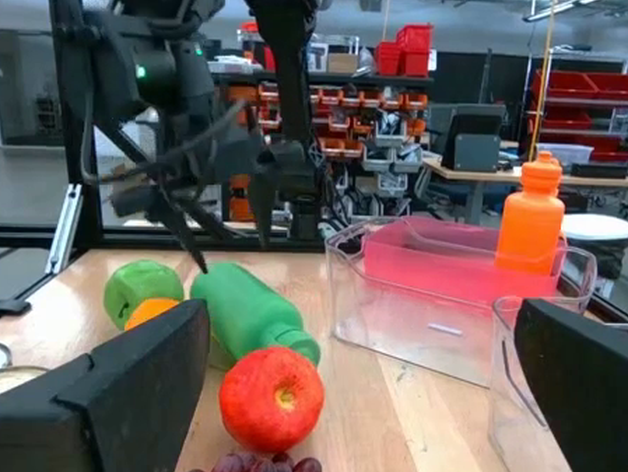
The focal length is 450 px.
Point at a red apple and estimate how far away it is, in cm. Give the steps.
Pixel: (273, 388)
Endpoints: (233, 437), (309, 362)
Size in pixels = √((309 − 233)² + (437 − 362)²) = 107 px
Real size ≈ 7.1 cm
Distance from the camera = focal length × real size ÷ size in pixels = 450 × 7.1 ÷ 107 = 29.9 cm
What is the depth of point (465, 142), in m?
2.430
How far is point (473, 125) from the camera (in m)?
2.436
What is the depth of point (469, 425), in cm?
36.9
